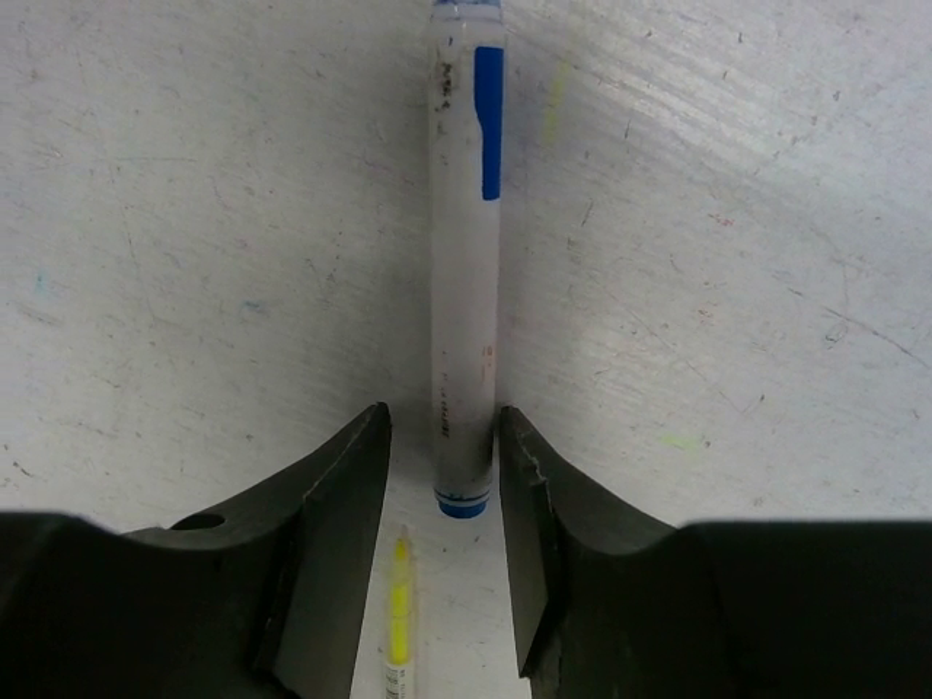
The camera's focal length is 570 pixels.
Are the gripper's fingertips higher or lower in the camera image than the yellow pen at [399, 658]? In the camera image, the gripper's fingertips appear higher than the yellow pen at [399, 658].
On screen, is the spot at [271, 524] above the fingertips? No.
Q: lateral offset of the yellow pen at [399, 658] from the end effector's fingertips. 1.4cm to the left or so.
